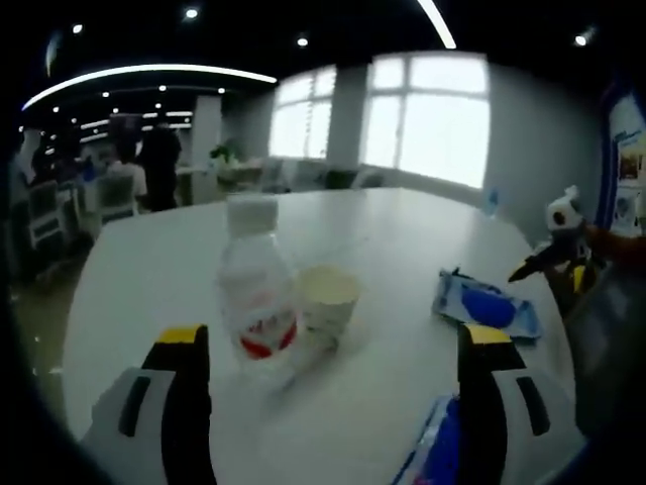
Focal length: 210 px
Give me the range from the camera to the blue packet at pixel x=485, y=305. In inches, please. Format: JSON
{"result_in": 10.8}

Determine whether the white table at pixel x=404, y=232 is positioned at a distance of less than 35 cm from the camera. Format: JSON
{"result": false}

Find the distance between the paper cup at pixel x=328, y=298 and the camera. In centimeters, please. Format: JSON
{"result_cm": 19.6}

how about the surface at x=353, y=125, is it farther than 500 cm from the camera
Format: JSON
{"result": false}

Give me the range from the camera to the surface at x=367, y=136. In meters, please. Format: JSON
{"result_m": 2.795}

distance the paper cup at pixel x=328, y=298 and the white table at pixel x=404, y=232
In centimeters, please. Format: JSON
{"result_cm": 52.3}

